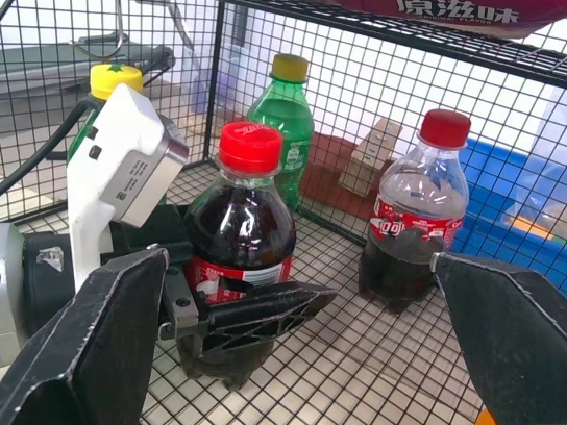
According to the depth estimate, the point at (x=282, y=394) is 25.3 cm from the camera.
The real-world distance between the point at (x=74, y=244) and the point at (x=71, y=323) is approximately 9.1 cm.
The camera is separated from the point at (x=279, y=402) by 24.8 cm.
